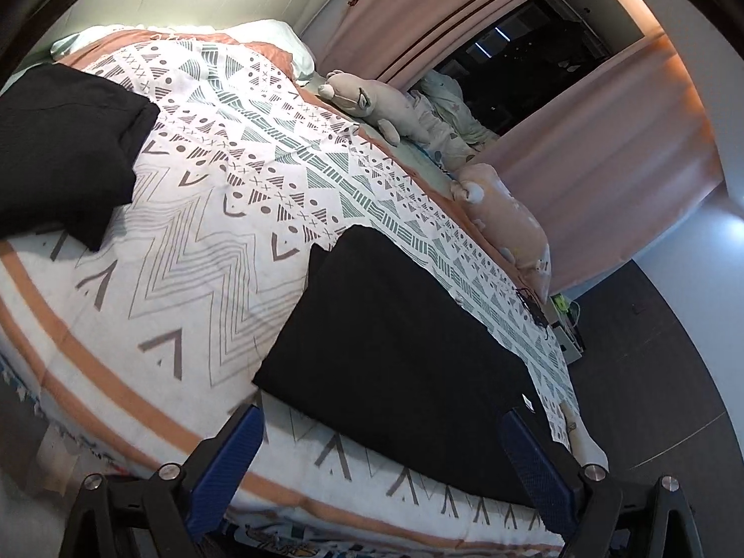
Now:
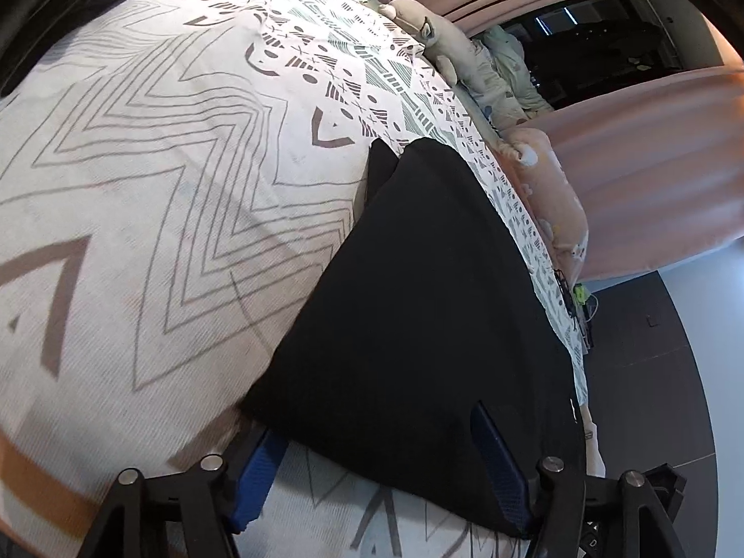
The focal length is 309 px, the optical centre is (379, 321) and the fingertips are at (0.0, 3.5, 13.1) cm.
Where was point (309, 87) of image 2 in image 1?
[266, 218]
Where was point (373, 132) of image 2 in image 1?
[314, 234]
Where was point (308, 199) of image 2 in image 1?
[276, 296]
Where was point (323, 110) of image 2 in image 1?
[277, 233]
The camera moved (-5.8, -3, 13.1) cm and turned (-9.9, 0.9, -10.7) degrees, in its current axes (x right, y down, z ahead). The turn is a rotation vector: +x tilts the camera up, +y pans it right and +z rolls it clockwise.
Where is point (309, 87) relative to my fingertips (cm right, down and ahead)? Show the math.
In image 1: (266, 218)
Lens distortion: too large to triangulate
Estimated depth ≈ 17.9 cm
Right of the camera ≈ -5.3 cm
Down from the camera ≈ -17.6 cm
Offset = (right, down, depth) - fingertips = (-5.3, -17.6, 17.9) - (0.0, 3.5, 13.1) = (-5.3, -21.1, 4.8) cm
If I closed now, would that point be between the fingertips? no
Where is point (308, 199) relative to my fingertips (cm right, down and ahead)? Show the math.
In image 1: (276, 296)
Lens distortion: too large to triangulate
Estimated depth ≈ 14.4 cm
Right of the camera ≈ -3.6 cm
Down from the camera ≈ -6.1 cm
Offset = (right, down, depth) - fingertips = (-3.6, -6.1, 14.4) - (0.0, 3.5, 13.1) = (-3.6, -9.6, 1.3) cm
If I closed now, would that point be between the fingertips? no
